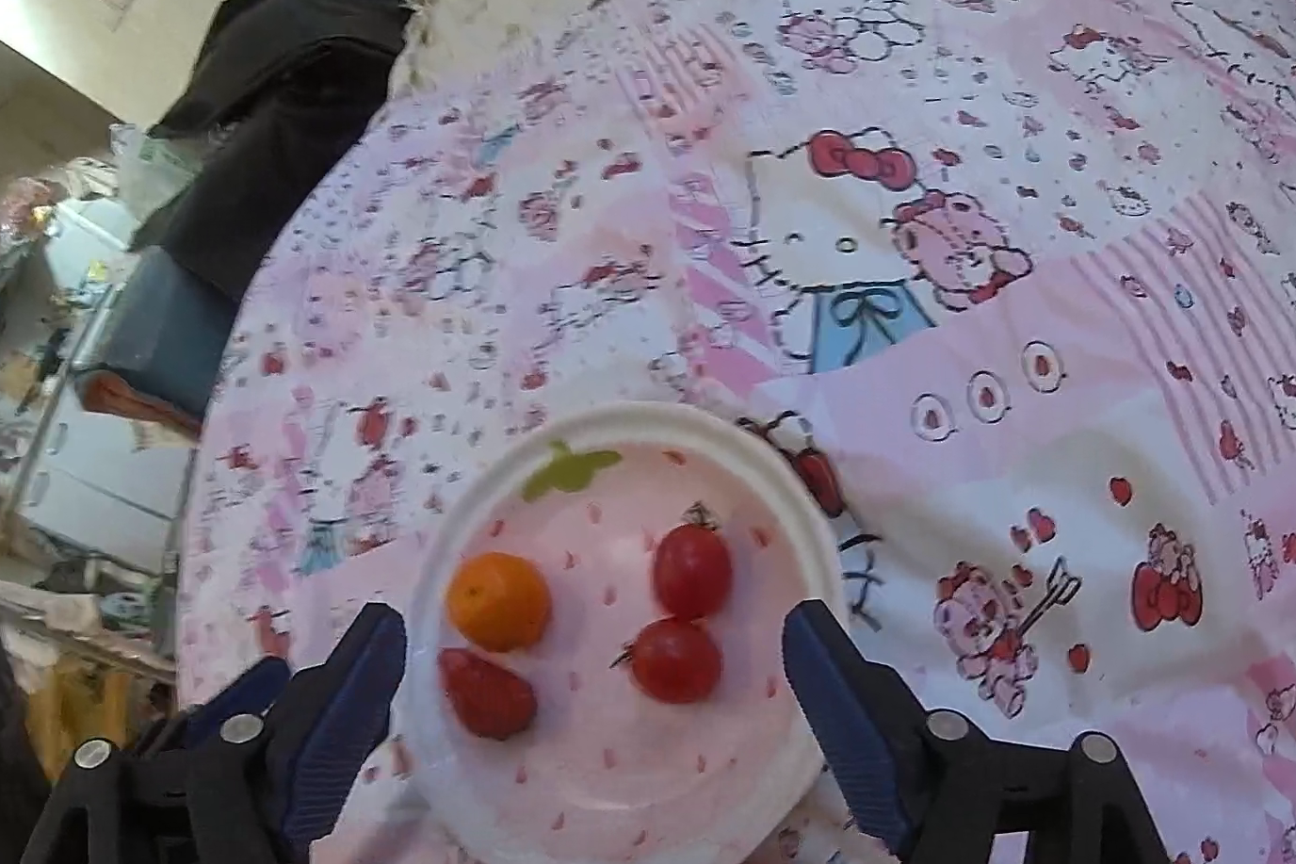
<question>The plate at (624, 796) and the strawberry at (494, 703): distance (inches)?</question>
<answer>2.6 in</answer>
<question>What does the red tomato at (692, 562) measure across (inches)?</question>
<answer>1.1 in</answer>
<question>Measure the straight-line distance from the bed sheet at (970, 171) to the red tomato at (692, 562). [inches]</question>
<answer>7.9 in</answer>
